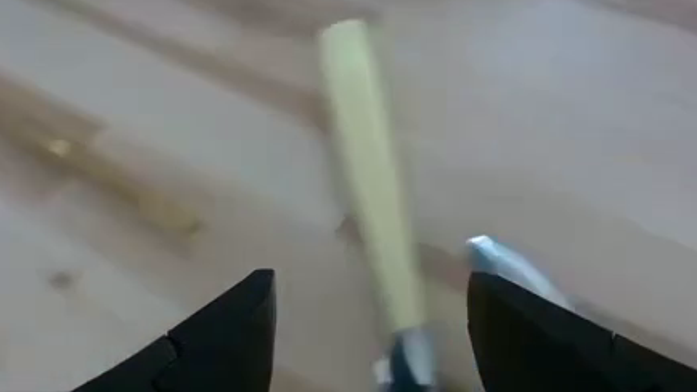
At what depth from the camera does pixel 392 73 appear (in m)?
0.19

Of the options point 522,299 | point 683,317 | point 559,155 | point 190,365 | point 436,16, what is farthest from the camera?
point 436,16

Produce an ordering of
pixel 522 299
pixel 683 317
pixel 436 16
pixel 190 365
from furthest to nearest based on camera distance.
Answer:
1. pixel 436 16
2. pixel 683 317
3. pixel 522 299
4. pixel 190 365

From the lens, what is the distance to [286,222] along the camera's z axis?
0.547 feet

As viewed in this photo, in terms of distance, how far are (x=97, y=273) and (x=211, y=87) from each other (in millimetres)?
76

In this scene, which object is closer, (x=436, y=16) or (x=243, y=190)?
(x=243, y=190)

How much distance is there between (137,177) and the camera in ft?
0.58

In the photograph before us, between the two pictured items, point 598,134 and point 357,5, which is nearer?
point 598,134

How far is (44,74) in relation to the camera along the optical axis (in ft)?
0.65

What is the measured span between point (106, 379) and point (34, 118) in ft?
0.55

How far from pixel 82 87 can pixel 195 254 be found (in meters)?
0.09

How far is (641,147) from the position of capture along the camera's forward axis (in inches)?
6.51

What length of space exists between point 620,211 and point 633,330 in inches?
1.36

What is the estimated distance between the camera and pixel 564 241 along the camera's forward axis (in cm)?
15.6

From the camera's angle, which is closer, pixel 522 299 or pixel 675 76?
pixel 522 299

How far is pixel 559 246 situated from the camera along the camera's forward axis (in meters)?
0.16

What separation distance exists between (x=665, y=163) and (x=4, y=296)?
0.702 feet

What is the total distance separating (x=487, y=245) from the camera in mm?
158

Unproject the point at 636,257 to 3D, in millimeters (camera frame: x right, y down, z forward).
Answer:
(82, 18, 151)

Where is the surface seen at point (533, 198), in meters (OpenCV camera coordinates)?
(0.057, 0.001, 0.163)

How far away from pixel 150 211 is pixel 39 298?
0.04 metres

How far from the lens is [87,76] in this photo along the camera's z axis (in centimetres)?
19.6

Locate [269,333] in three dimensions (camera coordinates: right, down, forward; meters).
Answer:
(-0.015, 0.025, 0.093)
